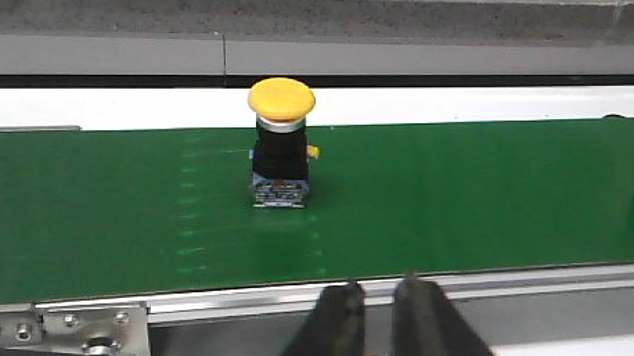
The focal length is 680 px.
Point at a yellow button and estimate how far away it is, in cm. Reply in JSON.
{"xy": [285, 100], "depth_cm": 38.6}
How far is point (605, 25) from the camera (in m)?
0.665
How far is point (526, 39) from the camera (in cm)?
66.1
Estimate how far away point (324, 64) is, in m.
0.655
